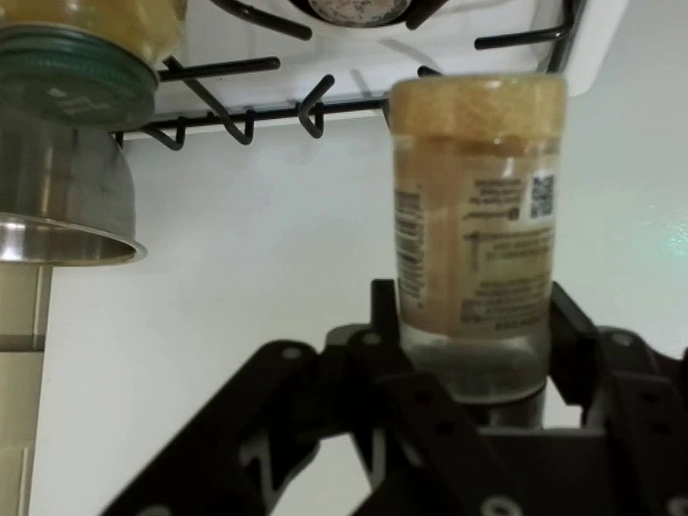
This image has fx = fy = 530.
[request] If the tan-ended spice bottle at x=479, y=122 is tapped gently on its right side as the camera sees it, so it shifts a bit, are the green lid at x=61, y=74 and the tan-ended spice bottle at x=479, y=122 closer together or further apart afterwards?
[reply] closer together
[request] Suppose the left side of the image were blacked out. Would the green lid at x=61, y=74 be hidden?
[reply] yes
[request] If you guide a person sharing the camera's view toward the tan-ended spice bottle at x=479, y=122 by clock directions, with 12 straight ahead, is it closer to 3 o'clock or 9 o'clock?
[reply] 3 o'clock
